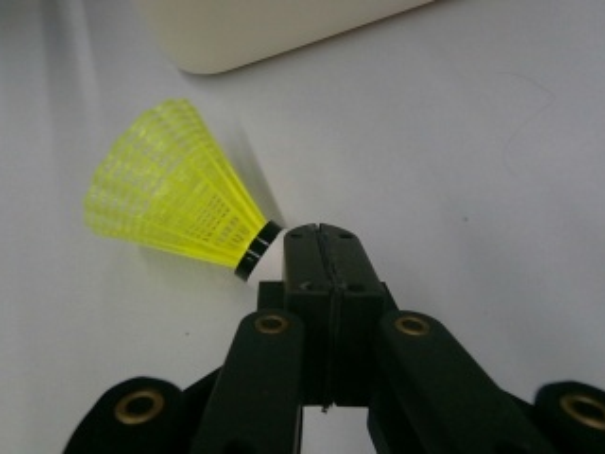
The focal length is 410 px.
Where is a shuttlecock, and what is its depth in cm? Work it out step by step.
Pixel: (169, 193)
Edge pixels: (105, 155), (255, 202)
Apparent size = sqrt((255 - 105)^2 + (202 - 155)^2) = 157 px
Physical size ≈ 5.9 cm
Distance from the camera = focal length * physical size / apparent size = 410 * 5.9 / 157 = 15.4 cm
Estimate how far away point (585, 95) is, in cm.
19.4
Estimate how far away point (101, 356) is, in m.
0.17
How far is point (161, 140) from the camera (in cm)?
15.3
